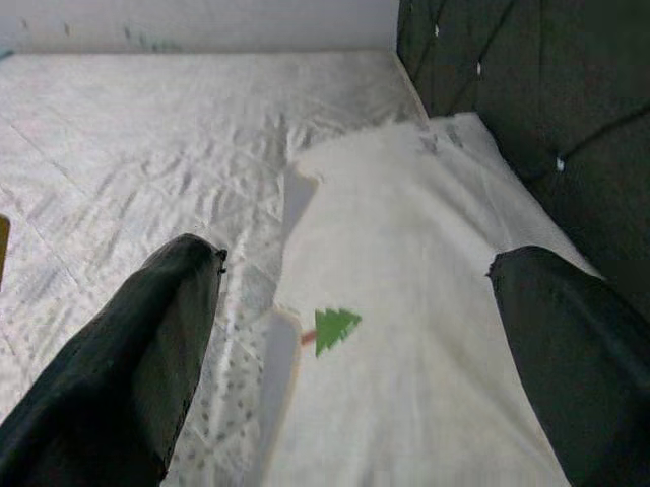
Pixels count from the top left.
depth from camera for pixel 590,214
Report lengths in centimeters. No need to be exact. It's 39 centimeters away.
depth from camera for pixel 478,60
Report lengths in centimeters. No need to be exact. It's 64 centimeters away.
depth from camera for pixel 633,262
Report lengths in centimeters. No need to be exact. It's 34 centimeters away.
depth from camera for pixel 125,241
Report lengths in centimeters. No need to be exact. It's 63 centimeters away.
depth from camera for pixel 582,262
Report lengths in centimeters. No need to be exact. It's 36 centimeters away.
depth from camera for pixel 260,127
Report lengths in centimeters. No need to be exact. It's 91 centimeters away.
